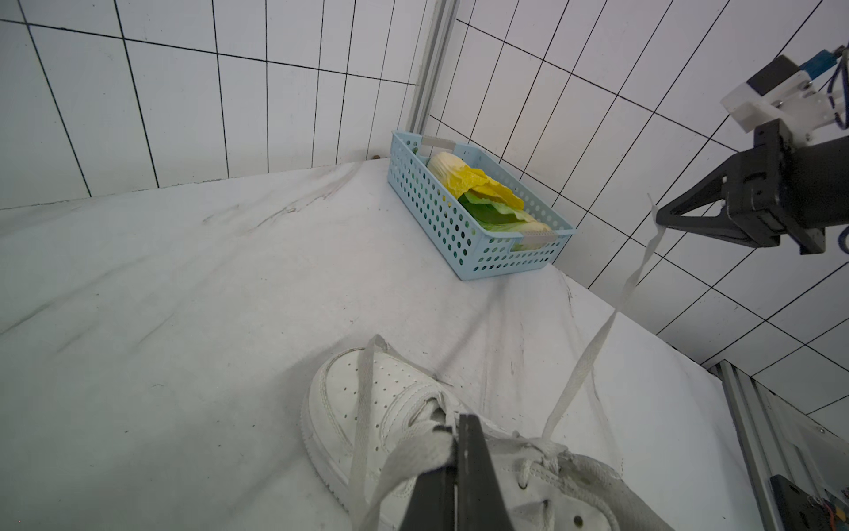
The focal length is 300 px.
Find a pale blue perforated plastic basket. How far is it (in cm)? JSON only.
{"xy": [482, 253], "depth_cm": 37.0}
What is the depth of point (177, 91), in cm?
32.0
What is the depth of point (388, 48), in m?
0.50
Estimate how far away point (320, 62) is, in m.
0.43
